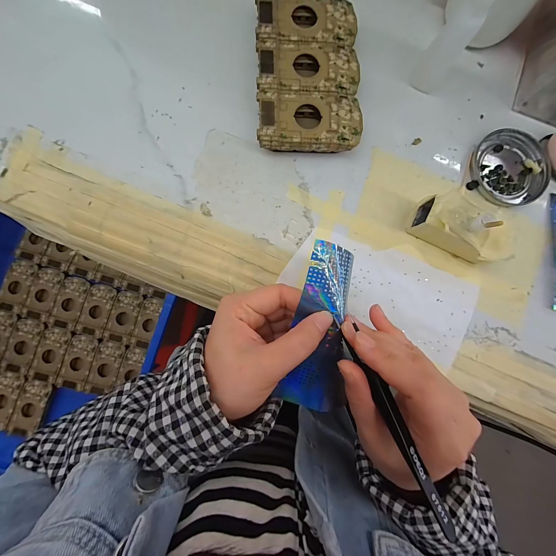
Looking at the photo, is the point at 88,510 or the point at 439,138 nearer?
the point at 88,510

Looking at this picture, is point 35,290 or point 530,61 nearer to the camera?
point 530,61

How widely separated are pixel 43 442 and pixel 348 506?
0.264 meters

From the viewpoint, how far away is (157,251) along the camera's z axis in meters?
0.235

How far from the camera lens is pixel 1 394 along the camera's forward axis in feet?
1.520

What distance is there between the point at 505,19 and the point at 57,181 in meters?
0.456

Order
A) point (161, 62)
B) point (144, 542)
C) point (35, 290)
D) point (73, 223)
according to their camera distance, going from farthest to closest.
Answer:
point (35, 290)
point (161, 62)
point (73, 223)
point (144, 542)

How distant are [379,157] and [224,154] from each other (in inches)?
6.15

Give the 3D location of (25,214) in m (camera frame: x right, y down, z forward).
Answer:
(-0.233, -0.058, 0.239)

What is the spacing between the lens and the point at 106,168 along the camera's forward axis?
0.802ft

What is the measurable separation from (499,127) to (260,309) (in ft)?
1.031

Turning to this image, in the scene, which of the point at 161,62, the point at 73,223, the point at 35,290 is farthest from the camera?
the point at 35,290

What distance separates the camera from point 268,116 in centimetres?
23.3

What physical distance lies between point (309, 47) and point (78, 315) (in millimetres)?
549

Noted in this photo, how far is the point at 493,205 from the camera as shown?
0.267 metres

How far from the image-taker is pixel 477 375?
24.9cm

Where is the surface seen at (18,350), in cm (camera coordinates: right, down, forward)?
(-47.2, 13.2, 47.2)

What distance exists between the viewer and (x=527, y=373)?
0.249 meters

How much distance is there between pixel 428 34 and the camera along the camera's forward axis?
274 millimetres

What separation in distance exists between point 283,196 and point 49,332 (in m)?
0.515

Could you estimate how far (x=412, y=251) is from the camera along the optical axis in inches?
10.02

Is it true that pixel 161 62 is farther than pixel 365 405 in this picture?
Yes

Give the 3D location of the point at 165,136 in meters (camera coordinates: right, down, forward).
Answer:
(-0.109, -0.137, 0.252)
